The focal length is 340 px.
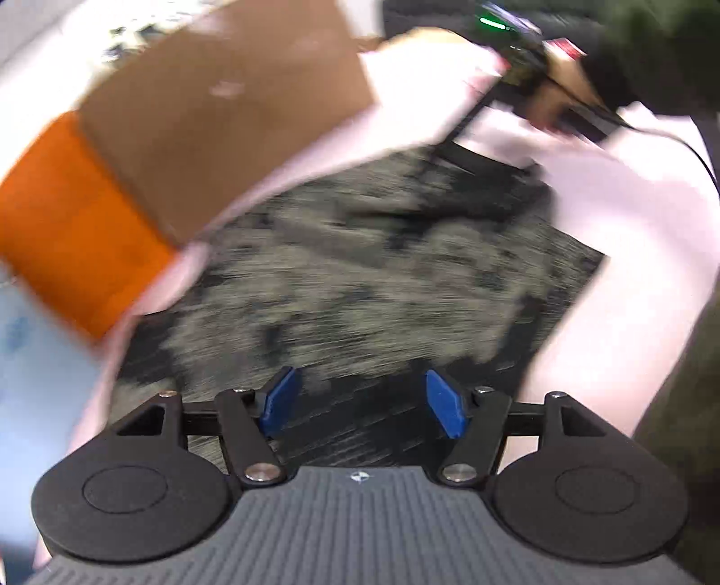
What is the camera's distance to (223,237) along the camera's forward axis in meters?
0.391

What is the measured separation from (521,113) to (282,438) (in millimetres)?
370

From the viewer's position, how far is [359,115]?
19.26 inches

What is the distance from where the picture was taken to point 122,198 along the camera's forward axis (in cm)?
33.4

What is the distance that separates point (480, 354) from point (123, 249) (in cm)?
42.8

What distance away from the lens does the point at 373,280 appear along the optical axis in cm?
26.6

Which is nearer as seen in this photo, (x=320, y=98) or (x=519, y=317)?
(x=519, y=317)

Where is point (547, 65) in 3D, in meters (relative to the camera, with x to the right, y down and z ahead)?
(0.181, -0.226, 0.230)

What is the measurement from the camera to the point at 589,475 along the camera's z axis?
0.052m

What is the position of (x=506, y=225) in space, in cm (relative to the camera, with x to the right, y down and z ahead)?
(12.0, -6.1, 25.5)

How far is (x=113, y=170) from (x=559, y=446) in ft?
1.541

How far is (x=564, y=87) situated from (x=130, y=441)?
394 mm

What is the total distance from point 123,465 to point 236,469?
27 mm

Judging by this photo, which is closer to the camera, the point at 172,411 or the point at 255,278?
the point at 172,411

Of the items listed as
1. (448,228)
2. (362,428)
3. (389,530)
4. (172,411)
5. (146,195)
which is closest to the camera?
(389,530)

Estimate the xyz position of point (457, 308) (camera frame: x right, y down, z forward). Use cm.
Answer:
(6.6, 0.6, 22.5)

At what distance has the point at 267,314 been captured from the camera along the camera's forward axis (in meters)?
0.284

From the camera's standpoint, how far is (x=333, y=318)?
0.843ft

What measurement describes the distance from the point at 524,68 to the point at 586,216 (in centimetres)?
15.4

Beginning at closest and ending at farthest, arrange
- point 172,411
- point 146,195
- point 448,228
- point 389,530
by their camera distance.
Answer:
point 389,530 → point 172,411 → point 448,228 → point 146,195

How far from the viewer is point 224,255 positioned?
1.194 feet

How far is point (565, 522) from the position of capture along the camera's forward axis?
0.138 feet
